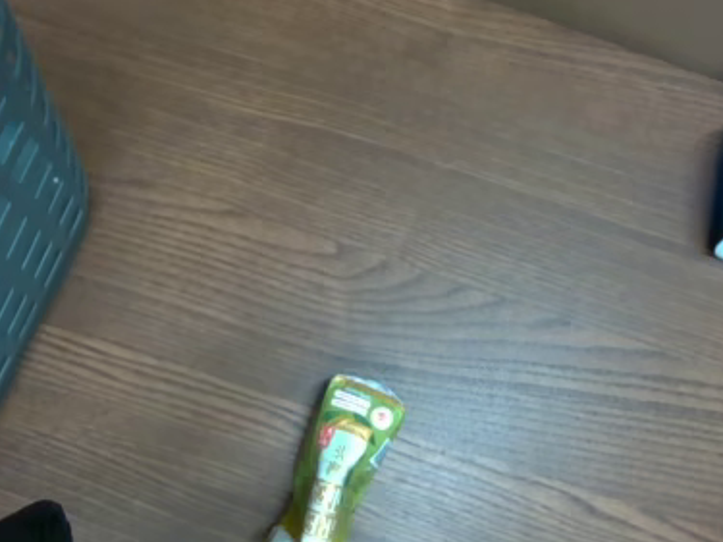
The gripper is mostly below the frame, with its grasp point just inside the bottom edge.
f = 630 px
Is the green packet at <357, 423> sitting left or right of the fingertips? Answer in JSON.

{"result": "left"}

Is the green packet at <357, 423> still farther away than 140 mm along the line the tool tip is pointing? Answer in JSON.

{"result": true}

